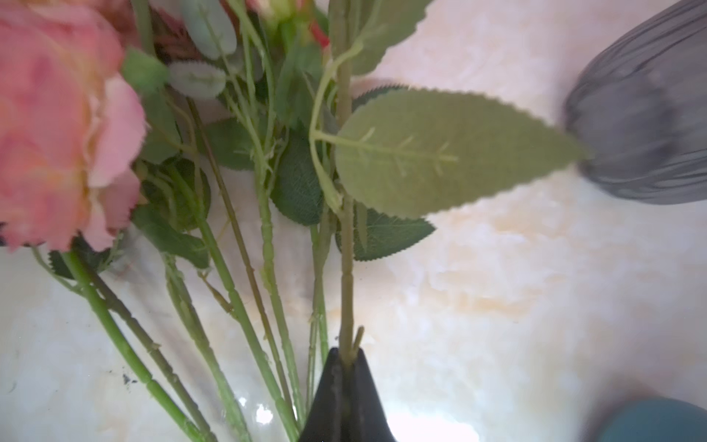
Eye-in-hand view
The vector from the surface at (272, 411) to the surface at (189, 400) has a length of 4.6 centimeters.
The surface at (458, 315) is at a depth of 15.9 centimeters.
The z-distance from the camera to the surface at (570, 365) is 16.1 centimeters.
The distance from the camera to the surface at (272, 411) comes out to 14.7 centimeters.
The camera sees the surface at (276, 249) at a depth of 15.5 centimeters.
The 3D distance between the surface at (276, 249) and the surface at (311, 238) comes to 2.3 centimeters.
